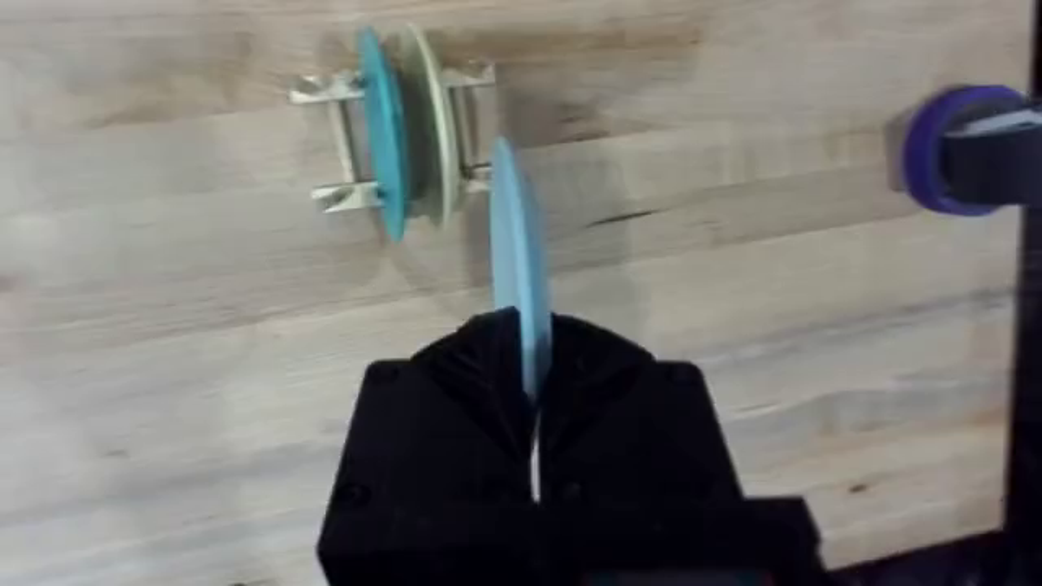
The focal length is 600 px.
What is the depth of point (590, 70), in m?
0.404
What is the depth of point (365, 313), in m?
0.414
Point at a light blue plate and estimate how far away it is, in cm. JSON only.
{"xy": [385, 111], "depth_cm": 27.8}
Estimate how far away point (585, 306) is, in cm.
44.1
